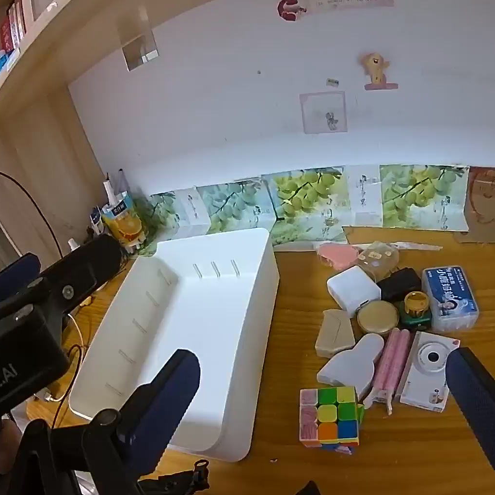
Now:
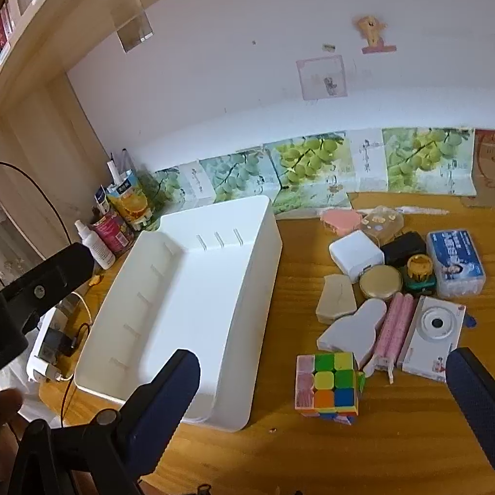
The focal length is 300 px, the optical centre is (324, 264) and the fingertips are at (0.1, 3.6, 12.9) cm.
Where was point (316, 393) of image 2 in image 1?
[320, 425]
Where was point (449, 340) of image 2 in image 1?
[444, 373]
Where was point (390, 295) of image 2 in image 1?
[387, 330]
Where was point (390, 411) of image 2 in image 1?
[388, 441]
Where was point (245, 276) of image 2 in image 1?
[248, 308]
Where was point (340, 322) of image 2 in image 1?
[339, 356]
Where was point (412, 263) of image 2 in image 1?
[409, 300]
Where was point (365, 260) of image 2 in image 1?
[362, 295]
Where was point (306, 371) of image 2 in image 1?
[309, 404]
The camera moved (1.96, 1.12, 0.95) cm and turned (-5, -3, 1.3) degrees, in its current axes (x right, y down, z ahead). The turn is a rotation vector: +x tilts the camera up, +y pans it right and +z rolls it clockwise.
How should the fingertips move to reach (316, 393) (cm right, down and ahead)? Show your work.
Same point in image 1: (320, 425)
Lens distortion: noticeable, but triangulation still works here
With the camera's turn undone = (320, 425) rotated by (5, 3, -1.3) degrees = (339, 393)
Disparity in x = 339 - 316 = 23 px
Pixels from centre = 339 - 324 = 15 px
Depth = (focal length × move right - pixels from centre × move ahead) / disparity = (300 × 1.96 - 15 × 0.95) / 23 = (588 - 14.25) / 23 = 573.75 / 23 = 24.9 cm
Right of the camera ≈ -0.7 cm
Down from the camera ≈ 11.4 cm
From the fingertips = (right, down, depth) - fingertips = (-0.7, 11.4, 24.9) - (0.1, 3.6, 12.9) = (-0.8, 7.8, 12.0) cm
Is that point where the fingertips would close? no
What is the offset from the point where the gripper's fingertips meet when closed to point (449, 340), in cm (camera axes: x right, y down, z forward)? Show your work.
Same point in image 1: (444, 373)
Lens distortion: too large to triangulate
Estimated depth ≈ 28.8 cm
Right of the camera ≈ 13.1 cm
Down from the camera ≈ 8.0 cm
From the fingertips = (right, down, depth) - fingertips = (13.1, 8.0, 28.8) - (0.1, 3.6, 12.9) = (13.0, 4.4, 15.9) cm
Is that point where the fingertips would close? no
